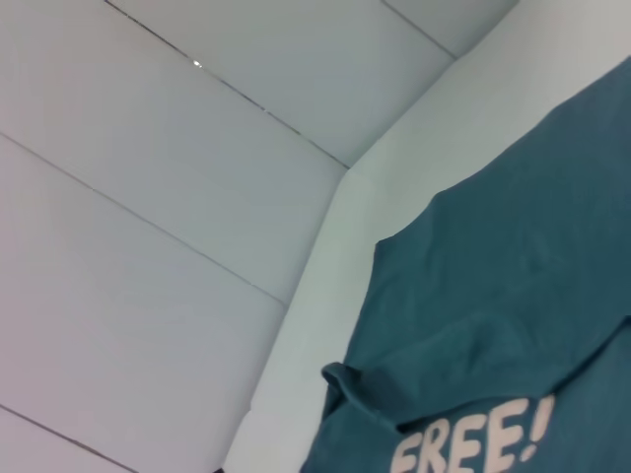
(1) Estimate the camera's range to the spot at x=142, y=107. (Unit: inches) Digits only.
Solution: 45.9
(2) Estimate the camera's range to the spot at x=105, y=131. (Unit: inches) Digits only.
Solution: 43.8
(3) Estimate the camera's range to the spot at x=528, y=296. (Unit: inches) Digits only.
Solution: 19.1
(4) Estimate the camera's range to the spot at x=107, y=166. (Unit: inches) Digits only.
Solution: 42.8
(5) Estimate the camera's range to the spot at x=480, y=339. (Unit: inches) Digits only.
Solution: 20.1
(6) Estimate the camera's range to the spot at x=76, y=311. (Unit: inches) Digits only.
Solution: 37.5
